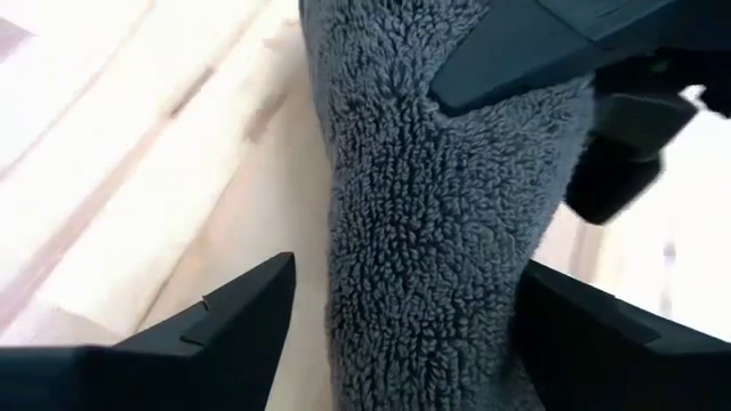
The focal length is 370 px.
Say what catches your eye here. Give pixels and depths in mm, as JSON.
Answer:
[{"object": "towel", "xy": [446, 230], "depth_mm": 78}]

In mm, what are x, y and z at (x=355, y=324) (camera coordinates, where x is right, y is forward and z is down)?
(-2, 83, 26)

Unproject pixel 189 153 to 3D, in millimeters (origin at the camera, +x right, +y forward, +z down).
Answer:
(-93, 195, -28)

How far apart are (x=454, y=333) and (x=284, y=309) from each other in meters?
0.041

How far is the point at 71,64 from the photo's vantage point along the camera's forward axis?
195 millimetres

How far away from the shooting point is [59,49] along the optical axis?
0.196m

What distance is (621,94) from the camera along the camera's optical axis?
103 mm

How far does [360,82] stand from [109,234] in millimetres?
157

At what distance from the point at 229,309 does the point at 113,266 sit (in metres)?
0.139

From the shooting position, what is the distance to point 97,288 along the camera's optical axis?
16.6cm

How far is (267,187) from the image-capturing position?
0.200 m

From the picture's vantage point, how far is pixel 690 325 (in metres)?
0.236

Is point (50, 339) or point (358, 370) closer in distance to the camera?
point (358, 370)

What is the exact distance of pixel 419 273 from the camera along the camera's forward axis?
79mm

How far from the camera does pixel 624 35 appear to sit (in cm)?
8.1

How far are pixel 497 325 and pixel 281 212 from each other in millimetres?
140

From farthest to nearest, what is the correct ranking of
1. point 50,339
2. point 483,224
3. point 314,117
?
point 314,117 > point 50,339 > point 483,224

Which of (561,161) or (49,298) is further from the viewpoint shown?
(49,298)
